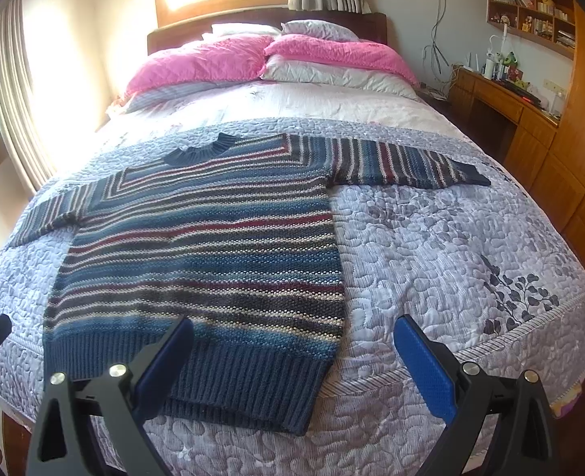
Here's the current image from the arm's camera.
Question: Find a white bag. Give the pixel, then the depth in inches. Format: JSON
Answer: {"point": null, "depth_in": null}

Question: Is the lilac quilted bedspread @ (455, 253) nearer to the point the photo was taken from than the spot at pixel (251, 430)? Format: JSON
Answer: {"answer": false}

